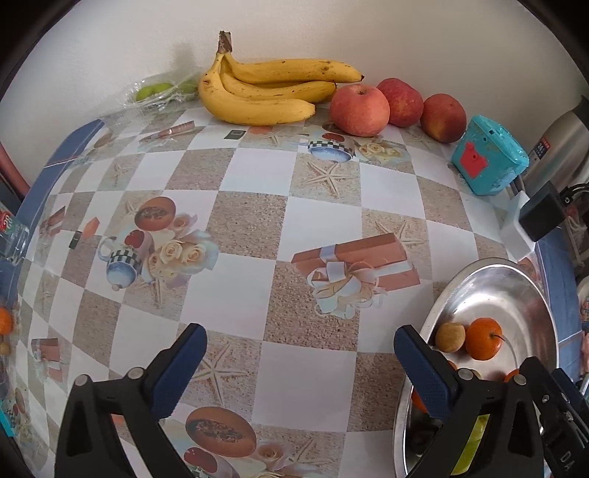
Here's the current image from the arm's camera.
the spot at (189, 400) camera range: 127 mm
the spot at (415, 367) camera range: 80 mm
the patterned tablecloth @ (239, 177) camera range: 205 mm
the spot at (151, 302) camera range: 156 mm
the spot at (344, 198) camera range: 198 mm
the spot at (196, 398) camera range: 129 mm
